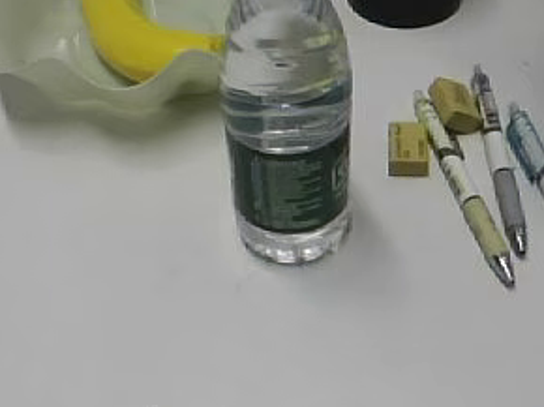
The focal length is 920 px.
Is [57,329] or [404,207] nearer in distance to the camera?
[57,329]

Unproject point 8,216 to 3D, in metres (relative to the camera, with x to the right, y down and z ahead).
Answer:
(-0.136, 0.007, 0.487)

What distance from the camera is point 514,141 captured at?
0.505m

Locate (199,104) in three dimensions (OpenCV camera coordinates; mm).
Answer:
(-42, -58, 543)

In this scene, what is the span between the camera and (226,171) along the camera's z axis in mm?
502

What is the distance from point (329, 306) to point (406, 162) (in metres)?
0.098

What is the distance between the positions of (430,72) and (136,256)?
0.215 metres

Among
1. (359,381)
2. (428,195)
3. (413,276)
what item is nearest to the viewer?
(359,381)

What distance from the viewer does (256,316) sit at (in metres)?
0.434

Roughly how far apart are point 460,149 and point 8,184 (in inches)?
9.65

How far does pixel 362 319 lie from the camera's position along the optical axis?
429 millimetres

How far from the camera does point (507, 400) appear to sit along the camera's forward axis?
39.4 centimetres

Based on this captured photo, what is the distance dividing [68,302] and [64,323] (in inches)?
0.49

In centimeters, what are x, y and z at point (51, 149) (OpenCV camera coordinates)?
(-12.2, -3.0, 52.1)

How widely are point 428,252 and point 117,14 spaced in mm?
234

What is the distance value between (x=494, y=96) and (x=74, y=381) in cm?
28.6

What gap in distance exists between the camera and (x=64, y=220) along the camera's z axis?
0.483 metres

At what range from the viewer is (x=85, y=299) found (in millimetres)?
446

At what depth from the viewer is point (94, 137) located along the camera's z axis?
0.527 metres

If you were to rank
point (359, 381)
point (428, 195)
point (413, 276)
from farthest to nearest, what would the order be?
point (428, 195), point (413, 276), point (359, 381)

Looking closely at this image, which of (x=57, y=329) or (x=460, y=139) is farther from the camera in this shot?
(x=460, y=139)

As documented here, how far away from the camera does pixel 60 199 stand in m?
0.494

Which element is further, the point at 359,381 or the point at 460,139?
the point at 460,139
